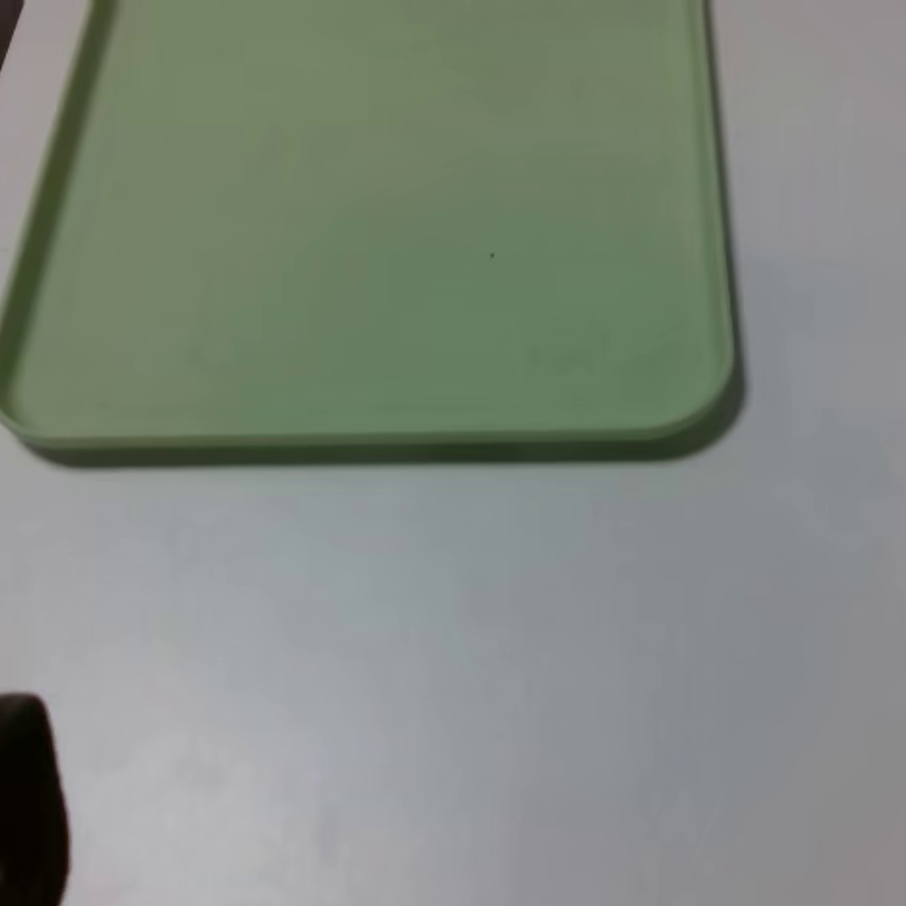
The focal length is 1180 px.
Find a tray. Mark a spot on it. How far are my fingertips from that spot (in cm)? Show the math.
Where the fingertips would meet: at (538, 764), depth ≈ 12.4 cm
Tray: at (330, 225), depth ≈ 41.9 cm
Forward = object depth - fingertip depth = 41.9 - 12.4 = 29.5 cm
Right of the fingertips ≈ -6.5 cm
Down from the fingertips ≈ -11.8 cm
Straight-line distance = sqrt(forward^2 + right^2 + down^2) = sqrt(29.5^2 + (-6.5)^2 + (-11.8)^2) = 32.4 cm
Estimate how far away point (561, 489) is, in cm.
37.0
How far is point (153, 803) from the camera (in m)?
0.111
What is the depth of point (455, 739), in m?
0.334
